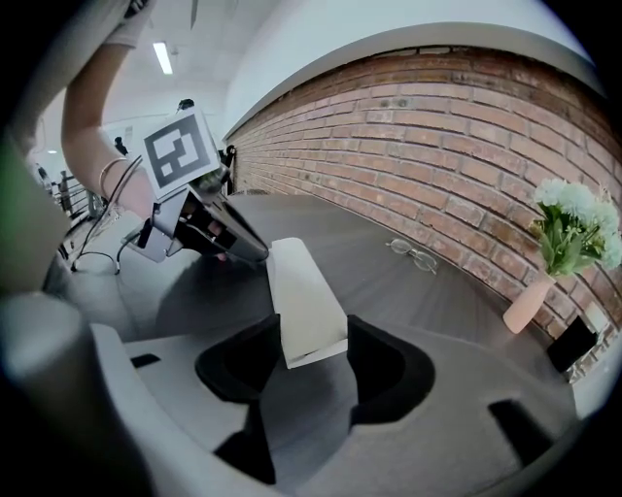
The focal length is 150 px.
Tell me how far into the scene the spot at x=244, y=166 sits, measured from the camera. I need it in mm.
1792 mm
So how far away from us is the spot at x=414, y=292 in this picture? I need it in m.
0.203 m
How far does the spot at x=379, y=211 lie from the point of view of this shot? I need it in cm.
49.2 cm
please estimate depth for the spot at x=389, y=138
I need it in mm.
399 mm
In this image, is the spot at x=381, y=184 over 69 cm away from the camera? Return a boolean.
false
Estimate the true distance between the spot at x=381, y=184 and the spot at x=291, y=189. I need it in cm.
62.4 cm
